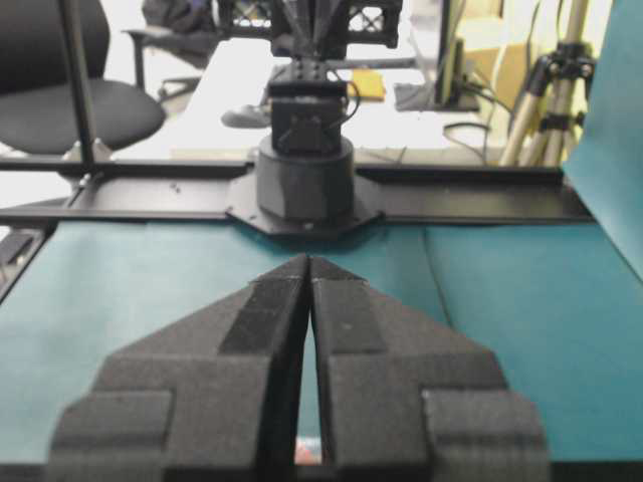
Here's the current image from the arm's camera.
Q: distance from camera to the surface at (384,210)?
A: Depth: 77.0 cm.
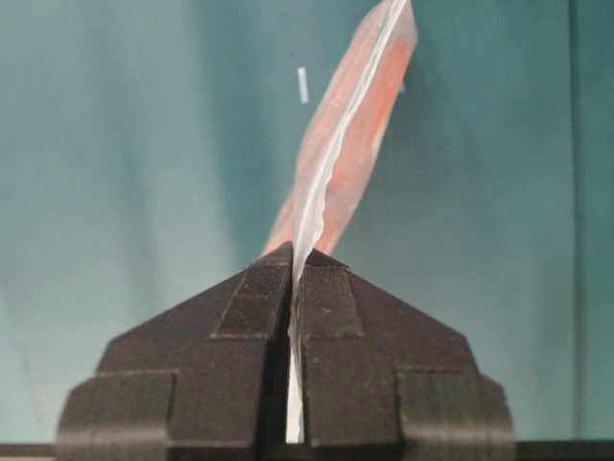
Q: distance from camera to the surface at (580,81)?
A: Depth: 30.4 cm.
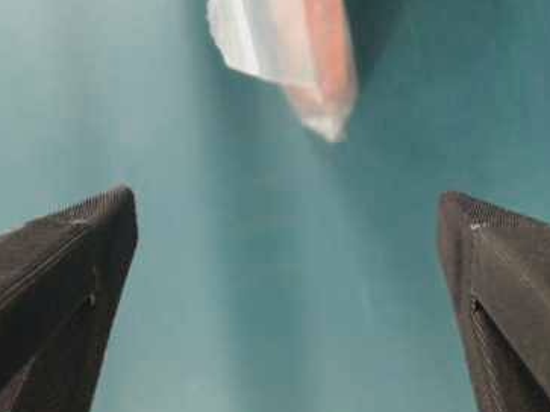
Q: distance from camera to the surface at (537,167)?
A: Depth: 40.5 cm.
